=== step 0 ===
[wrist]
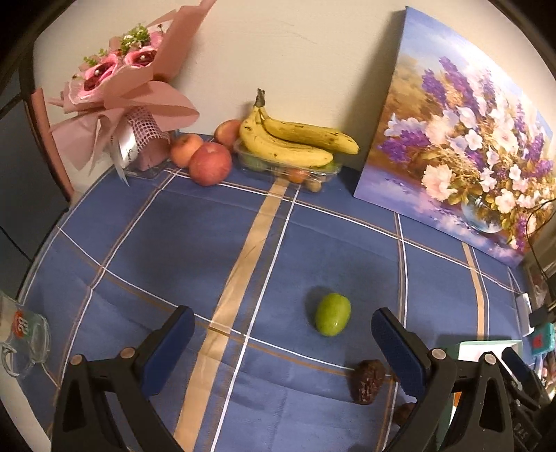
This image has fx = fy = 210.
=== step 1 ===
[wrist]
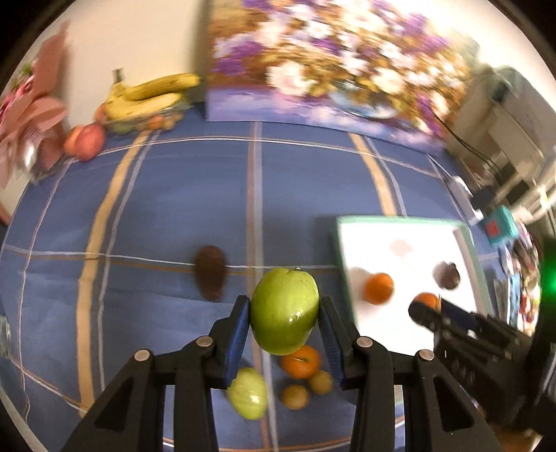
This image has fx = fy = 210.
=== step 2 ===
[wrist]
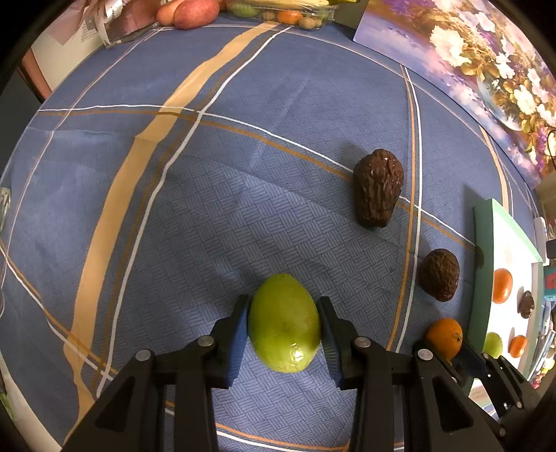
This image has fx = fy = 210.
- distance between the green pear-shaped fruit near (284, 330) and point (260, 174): 10.0cm
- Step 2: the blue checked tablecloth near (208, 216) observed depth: 12.9cm
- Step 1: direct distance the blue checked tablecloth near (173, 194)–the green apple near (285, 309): 24.1cm
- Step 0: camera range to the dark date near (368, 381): 18.2cm
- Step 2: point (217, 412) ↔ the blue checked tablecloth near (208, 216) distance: 13.2cm
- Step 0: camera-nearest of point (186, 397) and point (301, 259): point (186, 397)
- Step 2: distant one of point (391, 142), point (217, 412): point (391, 142)
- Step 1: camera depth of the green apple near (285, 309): 10.3cm
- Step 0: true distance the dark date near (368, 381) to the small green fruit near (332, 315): 9.0cm
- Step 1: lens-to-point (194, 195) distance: 26.7cm
